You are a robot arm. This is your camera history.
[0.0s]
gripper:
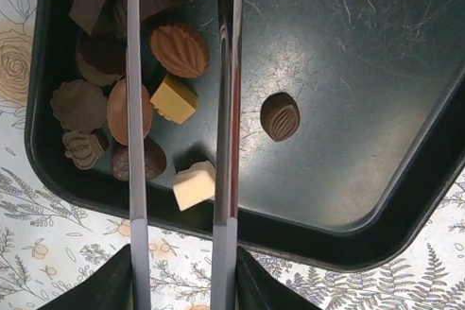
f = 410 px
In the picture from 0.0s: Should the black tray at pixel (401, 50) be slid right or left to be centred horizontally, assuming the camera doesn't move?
left
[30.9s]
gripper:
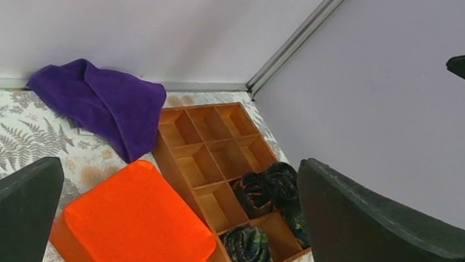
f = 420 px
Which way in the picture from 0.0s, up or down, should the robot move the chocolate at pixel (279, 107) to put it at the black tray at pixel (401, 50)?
up
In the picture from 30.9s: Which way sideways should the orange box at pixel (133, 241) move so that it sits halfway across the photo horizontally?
right
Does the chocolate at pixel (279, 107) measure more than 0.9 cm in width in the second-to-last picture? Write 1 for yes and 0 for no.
1
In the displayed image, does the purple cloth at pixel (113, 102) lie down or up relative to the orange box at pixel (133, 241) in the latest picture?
up
